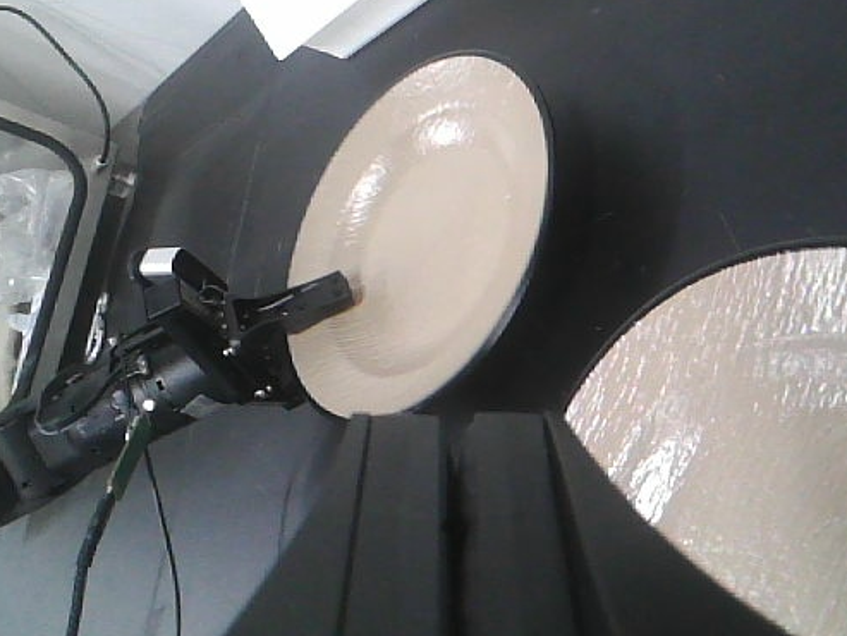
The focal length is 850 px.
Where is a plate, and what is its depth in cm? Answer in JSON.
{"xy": [432, 193], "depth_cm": 46.9}
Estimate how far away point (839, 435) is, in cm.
26.4
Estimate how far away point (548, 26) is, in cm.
51.7
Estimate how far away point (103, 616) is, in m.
0.734
